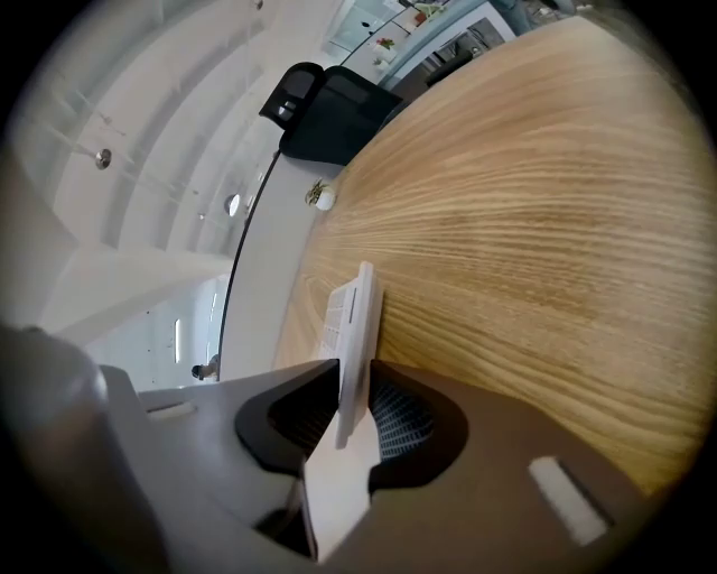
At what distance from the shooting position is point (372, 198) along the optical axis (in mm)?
234

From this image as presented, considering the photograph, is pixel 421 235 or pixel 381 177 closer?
pixel 421 235

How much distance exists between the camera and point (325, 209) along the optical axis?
1.437 feet

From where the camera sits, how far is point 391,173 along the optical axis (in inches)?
7.98

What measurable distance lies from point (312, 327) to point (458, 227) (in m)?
0.304

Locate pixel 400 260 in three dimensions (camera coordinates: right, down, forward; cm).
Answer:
(3.7, -1.9, 14.4)

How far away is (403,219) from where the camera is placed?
157 mm

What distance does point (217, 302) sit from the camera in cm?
425.6

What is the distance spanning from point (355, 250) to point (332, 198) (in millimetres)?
262

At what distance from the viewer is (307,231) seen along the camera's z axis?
26.60 inches

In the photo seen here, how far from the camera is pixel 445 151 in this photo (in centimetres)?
12.3

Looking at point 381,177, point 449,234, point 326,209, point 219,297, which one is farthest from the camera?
point 219,297

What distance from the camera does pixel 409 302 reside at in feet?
0.400

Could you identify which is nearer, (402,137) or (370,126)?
(402,137)

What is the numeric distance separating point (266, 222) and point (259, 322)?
407 mm

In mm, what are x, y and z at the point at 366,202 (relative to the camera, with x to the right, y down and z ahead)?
(14, -125, 249)

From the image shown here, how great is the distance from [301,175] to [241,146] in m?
6.096

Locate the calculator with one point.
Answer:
(353, 325)
